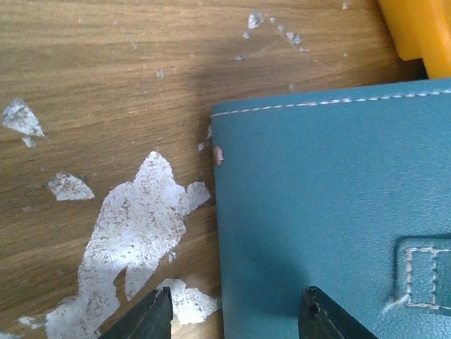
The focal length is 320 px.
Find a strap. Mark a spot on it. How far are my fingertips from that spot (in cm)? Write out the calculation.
Where the fingertips would meet: pixel (234, 308), depth: about 9.5 cm
Strap: pixel (445, 275), depth: about 8.1 cm
Forward = object depth - fingertip depth = 8.1 - 9.5 = -1.4 cm
Right of the fingertips: about 5.4 cm
Down from the fingertips: about -1.3 cm
Distance = sqrt(forward^2 + right^2 + down^2) = sqrt((-1.4)^2 + 5.4^2 + (-1.3)^2) = 5.7 cm
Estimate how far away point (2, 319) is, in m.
0.075
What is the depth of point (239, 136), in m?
0.094
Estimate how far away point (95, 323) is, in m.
0.089
